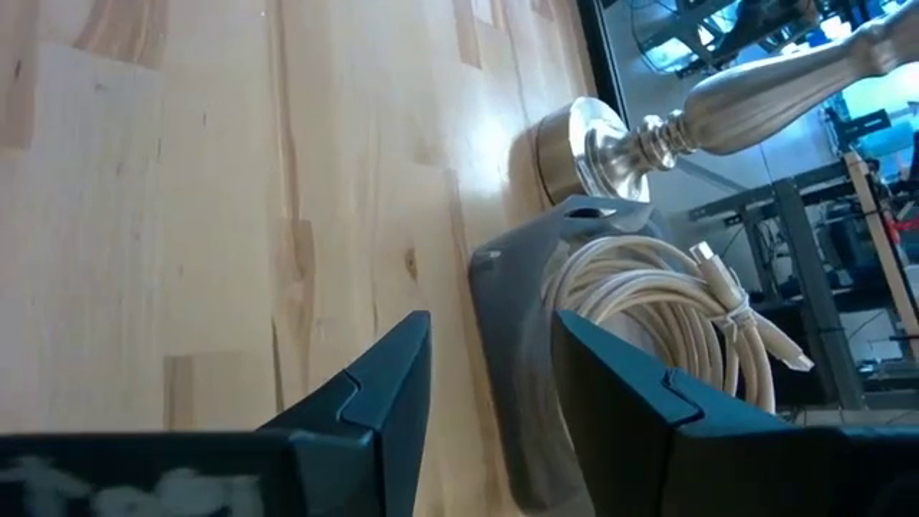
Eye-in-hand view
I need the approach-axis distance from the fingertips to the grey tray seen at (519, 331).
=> 5.9 inches
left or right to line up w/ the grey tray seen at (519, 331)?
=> Right
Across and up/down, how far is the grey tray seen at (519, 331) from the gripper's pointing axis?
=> Right: 1.0 inches / down: 3.3 inches
